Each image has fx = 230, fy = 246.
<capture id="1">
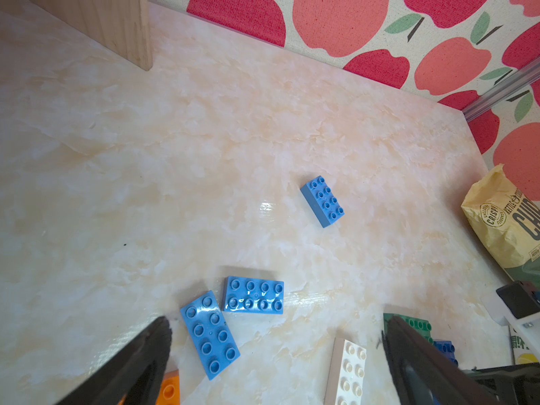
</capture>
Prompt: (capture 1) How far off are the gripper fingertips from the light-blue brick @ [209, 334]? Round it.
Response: I'd put it at 15 cm.

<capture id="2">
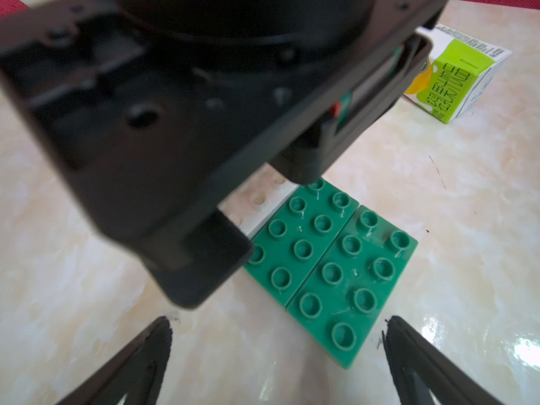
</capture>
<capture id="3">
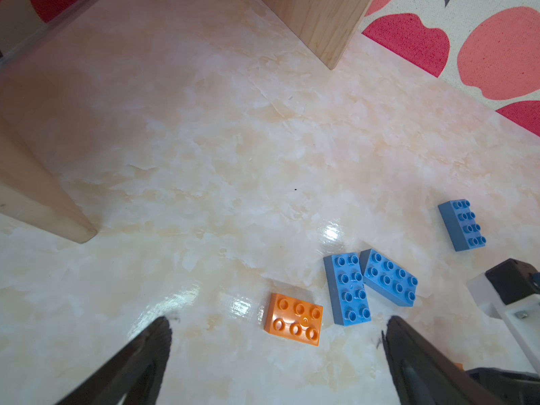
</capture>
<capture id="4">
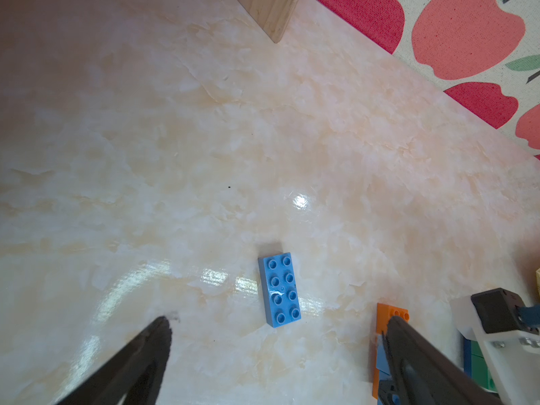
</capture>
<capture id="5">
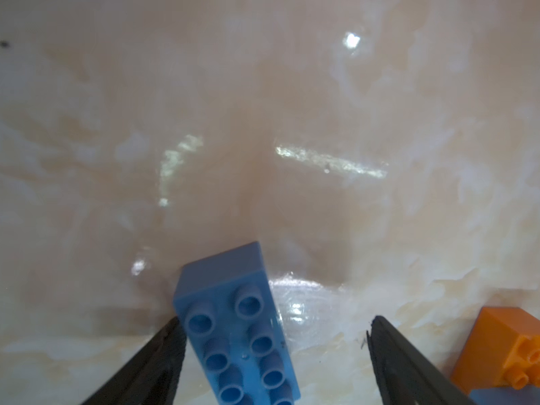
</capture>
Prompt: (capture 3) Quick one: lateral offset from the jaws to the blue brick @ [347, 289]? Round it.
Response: Estimate: 7 cm to the right.

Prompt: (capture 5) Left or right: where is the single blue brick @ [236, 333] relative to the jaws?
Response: Left!

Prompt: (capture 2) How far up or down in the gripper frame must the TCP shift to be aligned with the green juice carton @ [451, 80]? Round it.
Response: Around 9 cm up, I think.

